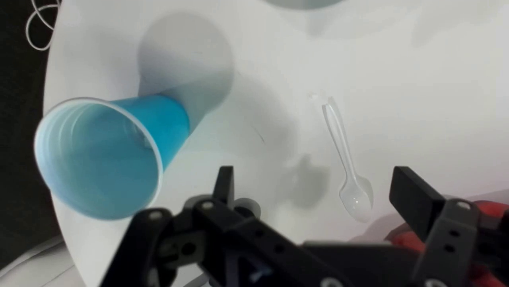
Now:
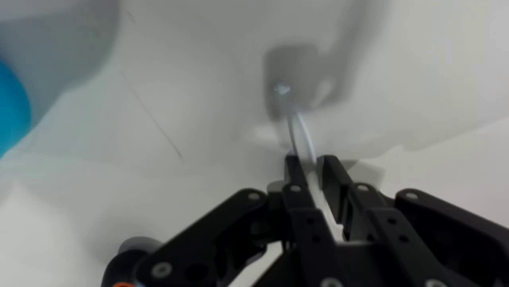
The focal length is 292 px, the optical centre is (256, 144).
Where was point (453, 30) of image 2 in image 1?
[386, 53]
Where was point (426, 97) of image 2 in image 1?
[384, 88]
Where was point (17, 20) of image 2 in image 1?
[184, 83]
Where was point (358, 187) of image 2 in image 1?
on the gripper
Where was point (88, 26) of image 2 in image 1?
[214, 80]
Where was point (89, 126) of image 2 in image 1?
[212, 130]
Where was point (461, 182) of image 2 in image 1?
[423, 135]
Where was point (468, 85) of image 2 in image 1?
[405, 79]
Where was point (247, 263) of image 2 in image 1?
on the gripper
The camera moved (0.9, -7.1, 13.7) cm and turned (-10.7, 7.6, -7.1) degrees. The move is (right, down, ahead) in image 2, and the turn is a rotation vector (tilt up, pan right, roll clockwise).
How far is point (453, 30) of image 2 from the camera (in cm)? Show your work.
In image 1: (386, 53)
Lens distortion: small
Without the rotation = (386, 53) rotated by (10.7, -7.6, 7.1) degrees = (363, 11)
Parallax in x = 363 − 453 = -90 px
Pixels from centre = 363 − 256 = 107 px
Depth = (focal length × move right − pixels from centre × move ahead) / parallax = (292 × 0.9 − 107 × 13.7) / (-90) = (262.8 − 1465.9) / (-90) = -1203.1 / (-90) = 13.4 cm
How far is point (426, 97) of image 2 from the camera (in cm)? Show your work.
In image 1: (384, 88)
Lens distortion: small
Without the rotation = (384, 88) rotated by (10.7, -7.6, 7.1) degrees = (354, 47)
Parallax in x = 354 − 426 = -72 px
Pixels from centre = 354 − 256 = 98 px
Depth = (focal length × move right − pixels from centre × move ahead) / parallax = (292 × 0.9 − 98 × 13.7) / (-72) = (262.8 − 1342.6) / (-72) = -1079.8 / (-72) = 15.0 cm
